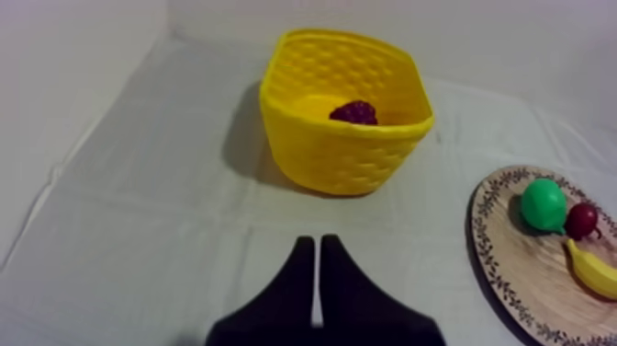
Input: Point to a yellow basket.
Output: (344, 156)
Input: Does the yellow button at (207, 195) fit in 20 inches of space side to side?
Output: There isn't a yellow button in this view.
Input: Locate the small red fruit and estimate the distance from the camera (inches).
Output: (582, 221), 15.5 inches
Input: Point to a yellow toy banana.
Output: (592, 269)
